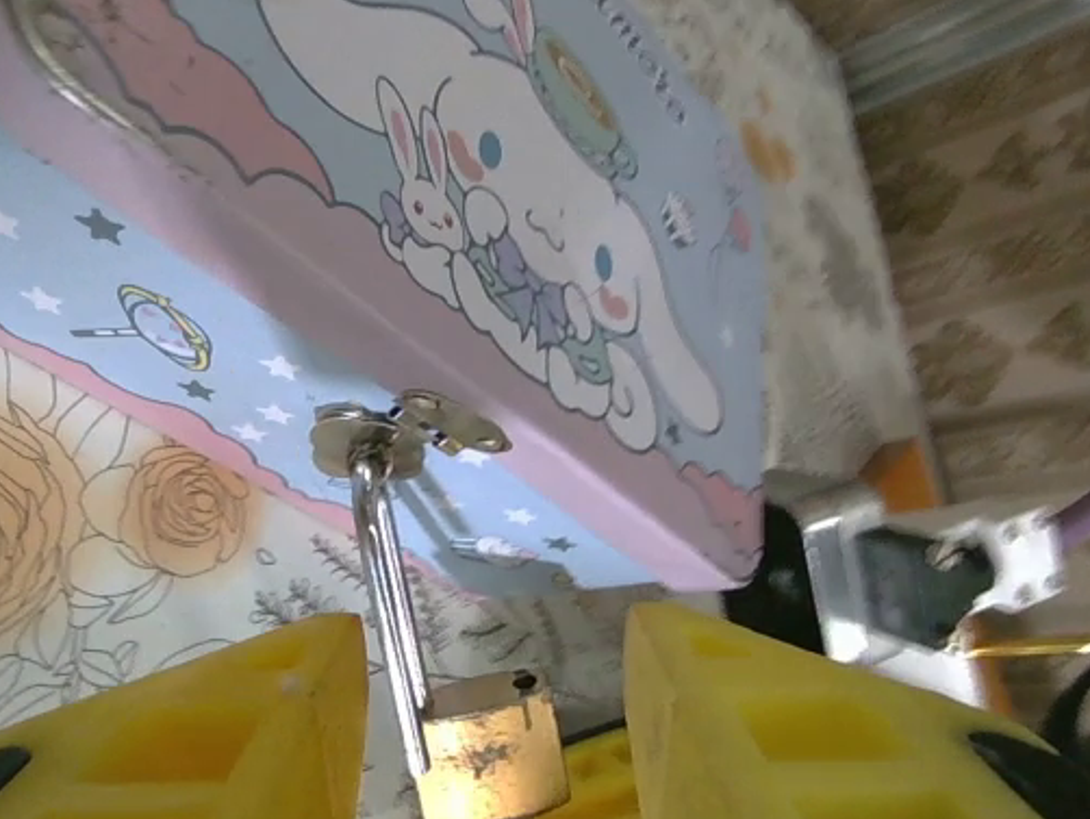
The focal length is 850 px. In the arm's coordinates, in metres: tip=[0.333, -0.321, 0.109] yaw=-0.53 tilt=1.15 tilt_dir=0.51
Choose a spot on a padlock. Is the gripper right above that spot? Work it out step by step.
Padlock: at (489, 759)
Spot straight below the gripper: (107, 688)
Error right in the picture ≈ 0.059 m
Error up in the picture ≈ -0.012 m
Picture right, in the arm's axes = (cos(yaw), sin(yaw)) = (cos(-0.53), sin(-0.53)) = (0.863, -0.506)
Picture up, in the arm's axes = (-sin(yaw), cos(yaw)) = (0.506, 0.863)
Move = error right × picture right + error up × picture up = 0.059 × (0.863, -0.506) + (-0.012) × (0.506, 0.863) = (0.045, -0.040) m
New position = tip + move = (0.333, -0.321) + (0.045, -0.040) = (0.378, -0.361) m
Length of the move = √(0.045² + (-0.040)²) = 0.060 m
Lined up (within 0.02 m)? 0.060 ≥ 0.02, so no
